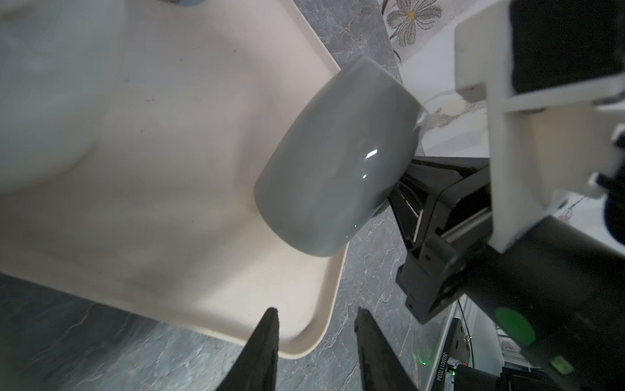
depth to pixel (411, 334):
0.293m
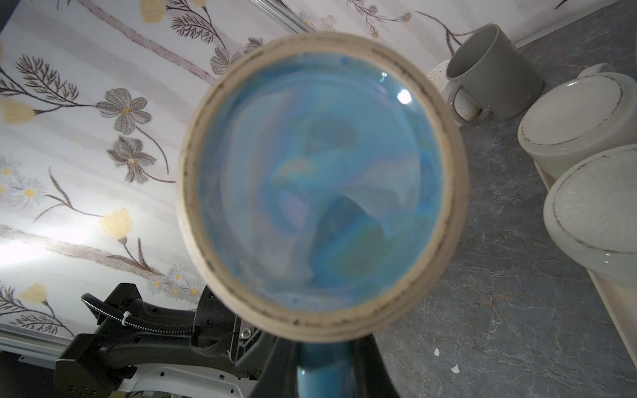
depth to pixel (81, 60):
0.543m
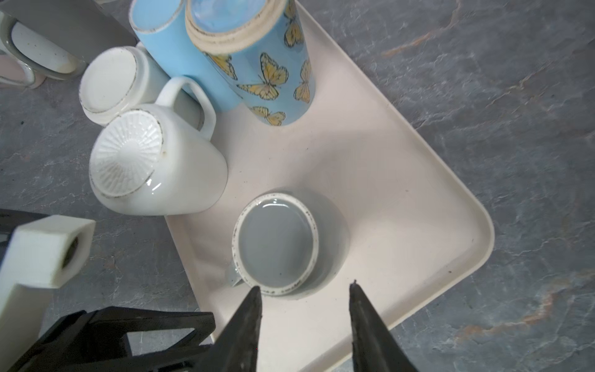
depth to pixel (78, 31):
0.275m
